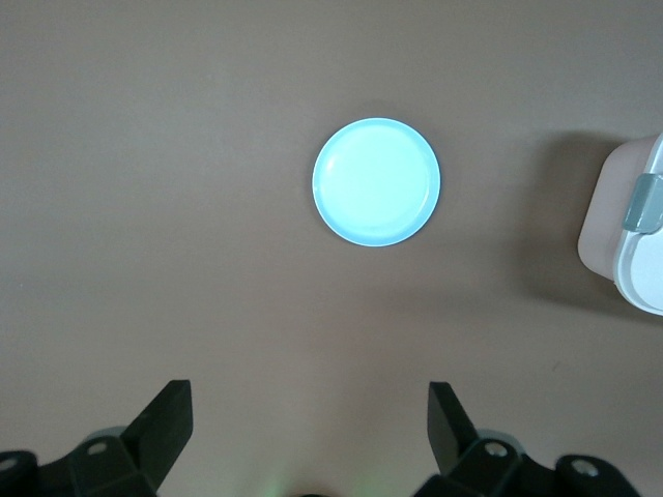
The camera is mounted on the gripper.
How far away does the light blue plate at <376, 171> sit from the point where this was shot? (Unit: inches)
About 23.4 inches.
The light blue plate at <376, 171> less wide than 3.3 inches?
Nope.
